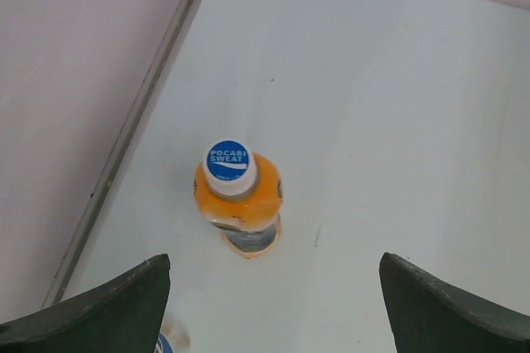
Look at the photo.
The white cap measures 0.03 m across.
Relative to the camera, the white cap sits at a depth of 0.21 m.
